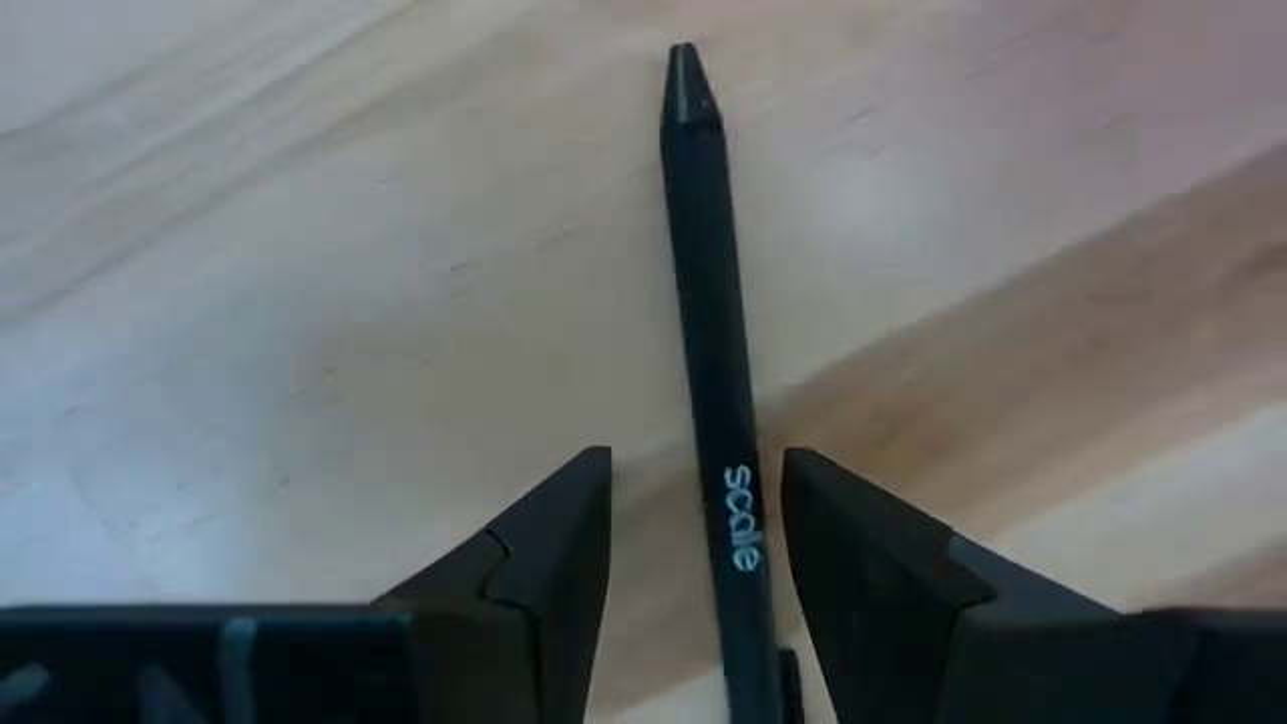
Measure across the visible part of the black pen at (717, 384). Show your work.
Real size ≈ 1.0 cm
Edges: (688, 388), (750, 381)
Size in pixels = √((750 − 688)² + (388 − 381)²) = 62 px
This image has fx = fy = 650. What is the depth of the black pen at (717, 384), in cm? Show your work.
Distance from the camera = focal length × real size ÷ size in pixels = 650 × 1.0 ÷ 62 = 10.5 cm
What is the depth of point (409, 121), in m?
0.095
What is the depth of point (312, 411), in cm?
10.3
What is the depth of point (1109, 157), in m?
0.103
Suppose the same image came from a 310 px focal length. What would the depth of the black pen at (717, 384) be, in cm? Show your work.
Distance from the camera = focal length × real size ÷ size in pixels = 310 × 1.0 ÷ 62 = 5.0 cm
